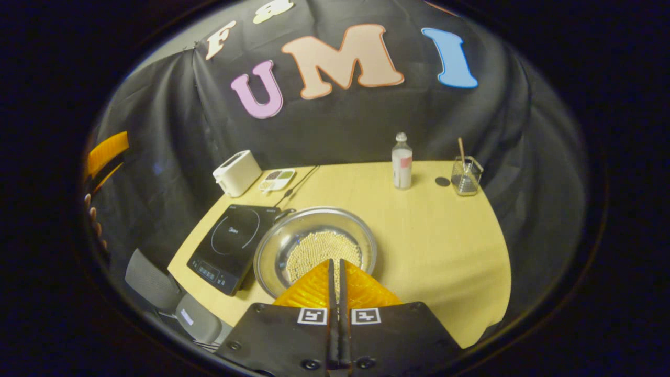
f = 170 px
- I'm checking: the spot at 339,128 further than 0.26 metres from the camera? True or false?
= true
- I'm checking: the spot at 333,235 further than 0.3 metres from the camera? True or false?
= true
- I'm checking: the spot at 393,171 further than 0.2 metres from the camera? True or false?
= true
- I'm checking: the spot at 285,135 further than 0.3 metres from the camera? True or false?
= true
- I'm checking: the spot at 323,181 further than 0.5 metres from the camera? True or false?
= true
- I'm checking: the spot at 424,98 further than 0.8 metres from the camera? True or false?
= false
